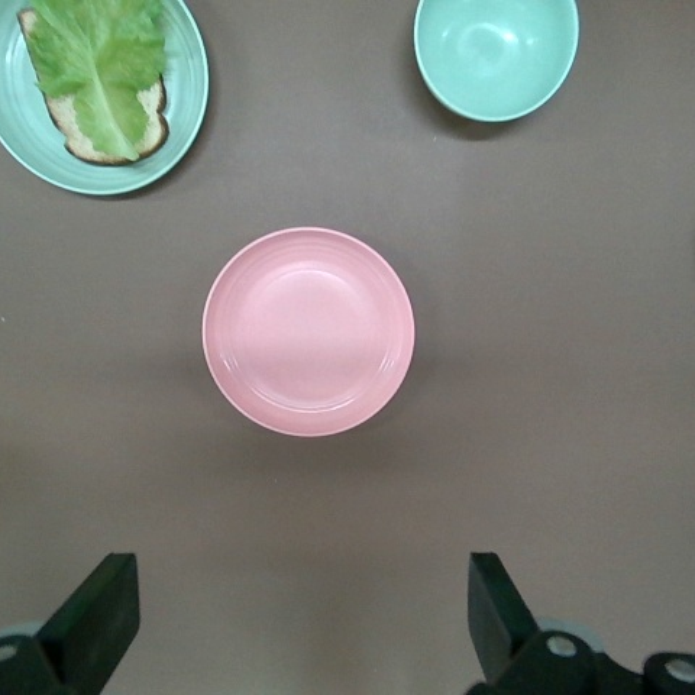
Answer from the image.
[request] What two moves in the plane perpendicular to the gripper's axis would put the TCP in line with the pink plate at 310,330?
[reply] You'd move 0.8 in left and 2.0 in up.
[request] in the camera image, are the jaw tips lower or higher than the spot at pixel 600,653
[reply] The jaw tips are higher in the camera image.
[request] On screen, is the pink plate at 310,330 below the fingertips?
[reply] No.
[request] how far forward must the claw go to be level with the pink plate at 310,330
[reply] 15.4 in more.
